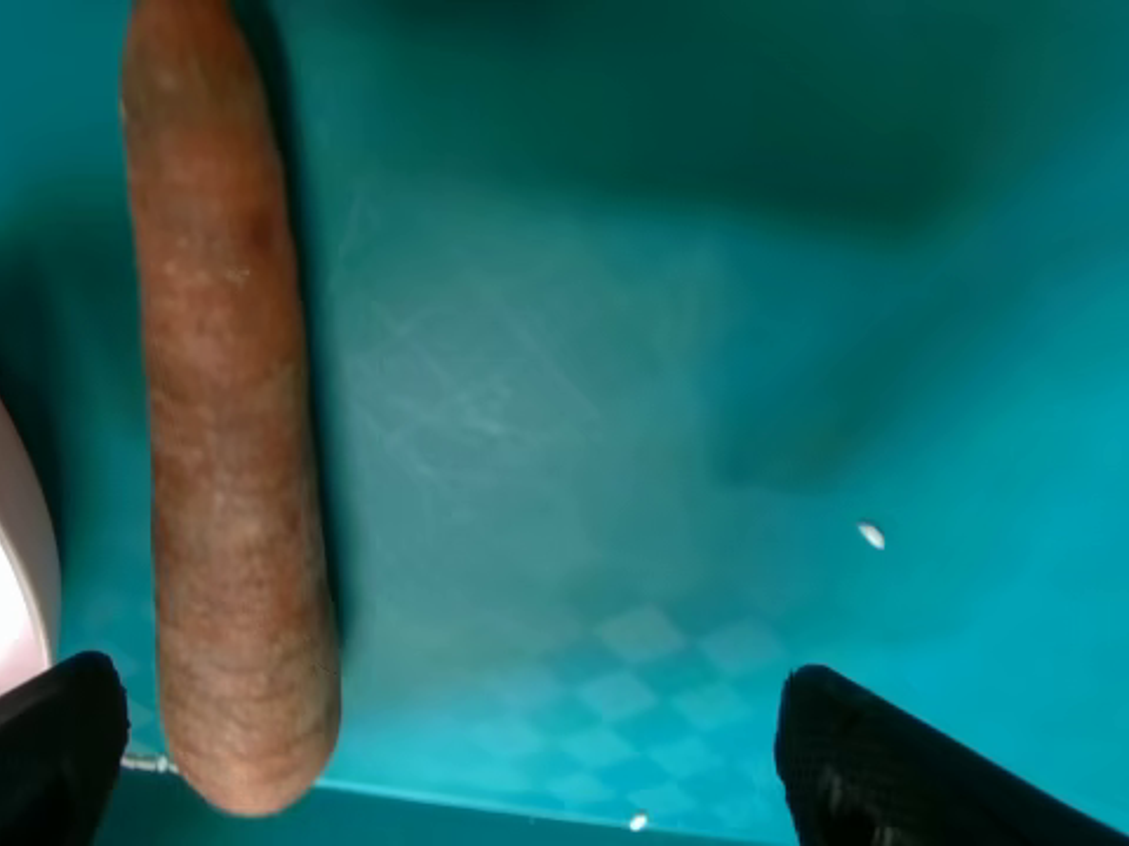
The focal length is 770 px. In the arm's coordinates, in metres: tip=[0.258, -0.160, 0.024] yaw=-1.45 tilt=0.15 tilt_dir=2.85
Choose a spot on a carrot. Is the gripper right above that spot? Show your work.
Carrot: at (250, 685)
Going straight down, the gripper lands at: (460, 541)
Offset right in the picture: about -0.028 m
Offset up in the picture: about -0.010 m
Picture right, in the arm's axes = (cos(yaw), sin(yaw)) = (cos(-1.45), sin(-1.45)) = (0.121, -0.993)
Picture up, in the arm's axes = (-sin(yaw), cos(yaw)) = (0.993, 0.121)
Move = offset right * picture right + offset up * picture up = -0.028 * (0.121, -0.993) + (-0.010) * (0.993, 0.121) = (-0.013, 0.027) m
New position = tip + move = (0.258, -0.160) + (-0.013, 0.027) = (0.245, -0.133) m
Length of the move = sqrt((-0.013)^2 + 0.027^2) = 0.030 m
Lined up (within 0.02 m)? 0.030 >= 0.02, so no
